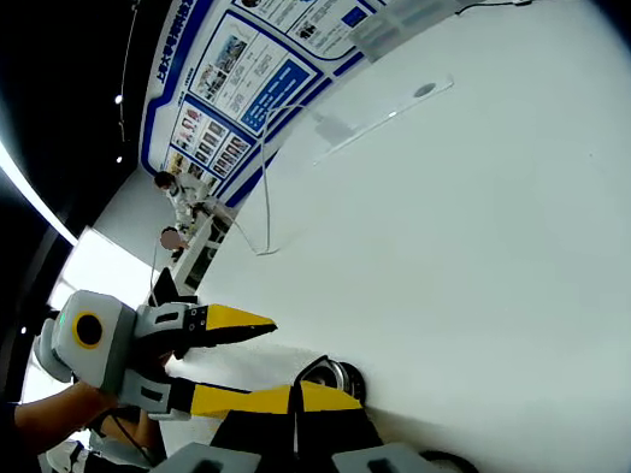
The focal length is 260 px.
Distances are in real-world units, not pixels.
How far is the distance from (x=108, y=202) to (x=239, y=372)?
4.540 metres

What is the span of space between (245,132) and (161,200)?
2260mm

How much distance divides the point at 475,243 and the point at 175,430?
44.9cm

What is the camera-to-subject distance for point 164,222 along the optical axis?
3758 mm

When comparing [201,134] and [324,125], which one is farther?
[201,134]

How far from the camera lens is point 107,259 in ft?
10.030

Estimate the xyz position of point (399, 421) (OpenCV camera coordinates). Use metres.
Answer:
(0.043, 0.089, 0.096)

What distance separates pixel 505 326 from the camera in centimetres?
8.8

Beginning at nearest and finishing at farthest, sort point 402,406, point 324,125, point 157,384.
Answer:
point 402,406
point 157,384
point 324,125

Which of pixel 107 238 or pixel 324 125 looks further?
pixel 107 238

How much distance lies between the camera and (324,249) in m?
0.259

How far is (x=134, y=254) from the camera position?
3.376 m

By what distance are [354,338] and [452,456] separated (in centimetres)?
10.0

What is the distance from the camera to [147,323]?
0.525ft

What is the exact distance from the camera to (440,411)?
0.085 meters

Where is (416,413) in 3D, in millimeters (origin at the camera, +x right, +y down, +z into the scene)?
(50, 82, 93)

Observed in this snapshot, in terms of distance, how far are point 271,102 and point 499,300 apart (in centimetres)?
250.5

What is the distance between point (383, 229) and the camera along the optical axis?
0.203 metres

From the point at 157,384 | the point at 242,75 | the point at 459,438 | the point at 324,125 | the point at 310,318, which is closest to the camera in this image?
the point at 459,438

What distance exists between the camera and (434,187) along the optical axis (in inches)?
7.23

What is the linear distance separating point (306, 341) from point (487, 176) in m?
0.185

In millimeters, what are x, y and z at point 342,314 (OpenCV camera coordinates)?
(20, 57, 179)

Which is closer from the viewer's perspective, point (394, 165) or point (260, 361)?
point (260, 361)
